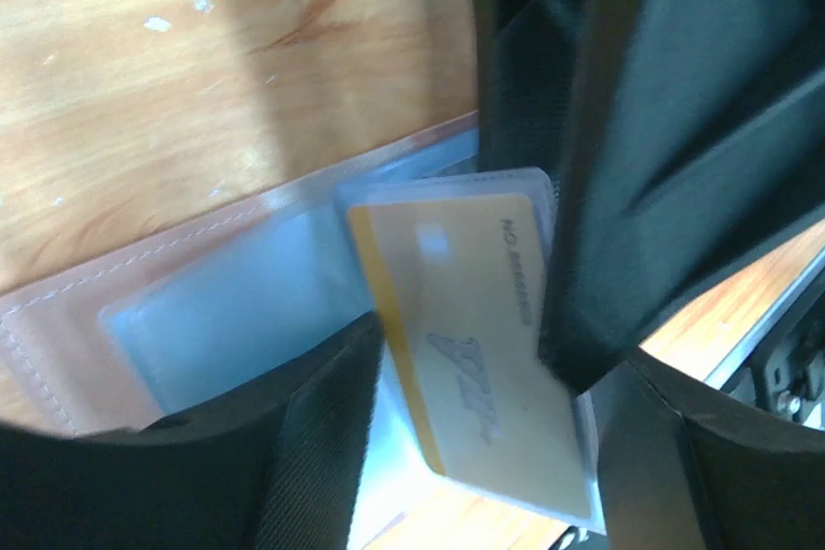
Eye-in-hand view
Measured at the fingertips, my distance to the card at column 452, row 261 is 1.4 inches.
